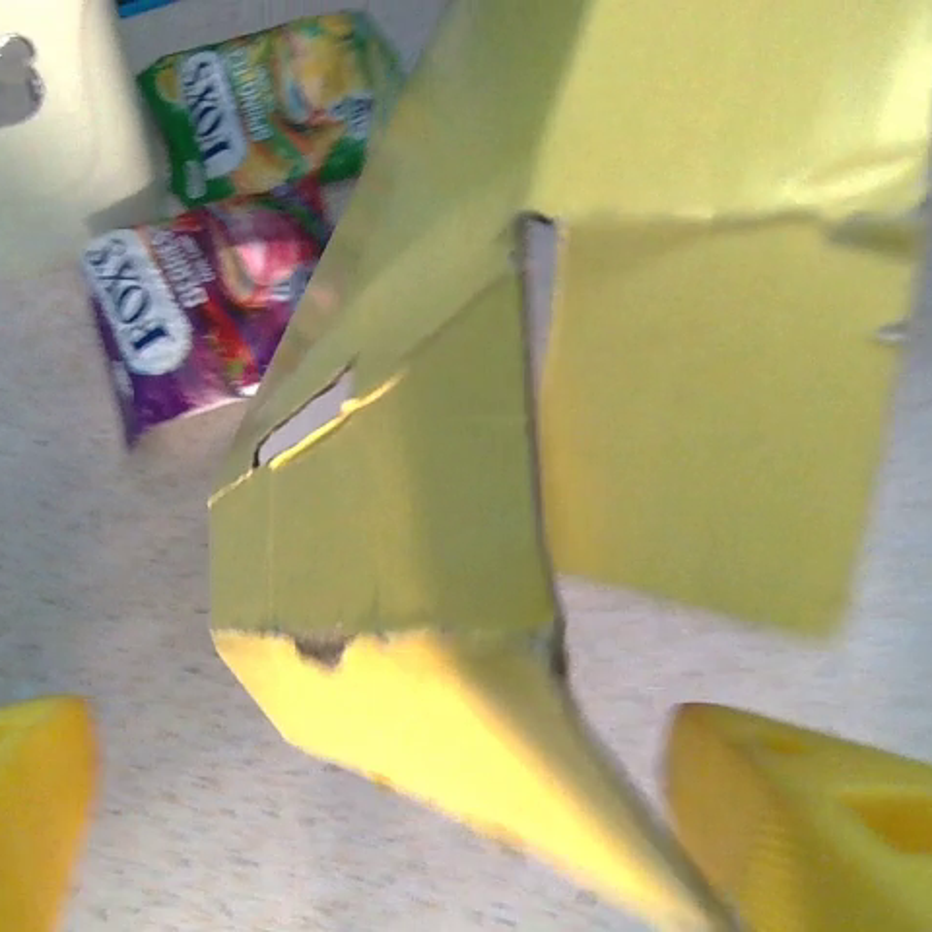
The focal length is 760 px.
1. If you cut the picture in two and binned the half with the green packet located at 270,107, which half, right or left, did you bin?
Left
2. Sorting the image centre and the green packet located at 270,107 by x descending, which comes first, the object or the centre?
The centre
